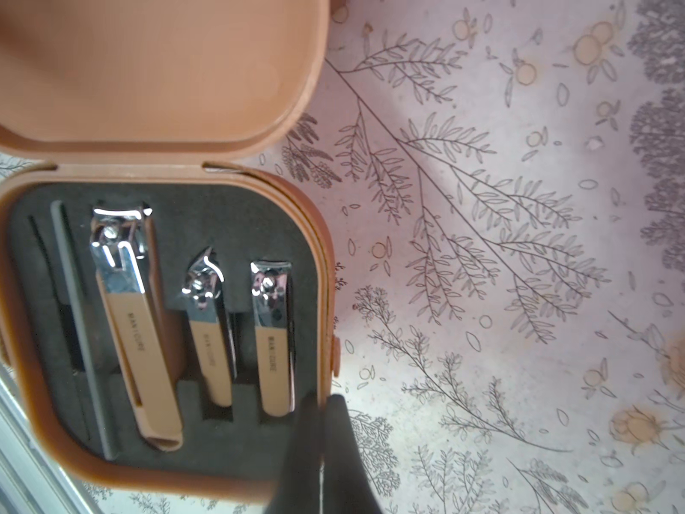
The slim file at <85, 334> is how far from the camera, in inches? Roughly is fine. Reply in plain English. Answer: Measured from the camera, the slim file at <85, 334> is 3 in away.
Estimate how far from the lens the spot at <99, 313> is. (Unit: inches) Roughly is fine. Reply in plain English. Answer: The camera sees the spot at <99, 313> at a depth of 3 in.
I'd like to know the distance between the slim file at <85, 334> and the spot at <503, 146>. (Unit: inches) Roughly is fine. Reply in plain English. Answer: The direct distance between the slim file at <85, 334> and the spot at <503, 146> works out to 7 in.
